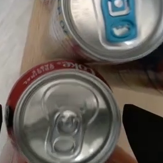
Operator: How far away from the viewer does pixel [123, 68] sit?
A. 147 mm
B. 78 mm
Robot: A.
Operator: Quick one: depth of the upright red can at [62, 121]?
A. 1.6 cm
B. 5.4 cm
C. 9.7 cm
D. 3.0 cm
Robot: C.
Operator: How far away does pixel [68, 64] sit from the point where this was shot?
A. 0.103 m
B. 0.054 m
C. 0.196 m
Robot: A.
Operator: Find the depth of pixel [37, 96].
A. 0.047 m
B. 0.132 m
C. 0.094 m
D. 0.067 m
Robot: C.
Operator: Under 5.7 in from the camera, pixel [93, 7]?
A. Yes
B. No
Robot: A.
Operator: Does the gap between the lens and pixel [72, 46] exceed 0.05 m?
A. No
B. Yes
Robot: B.
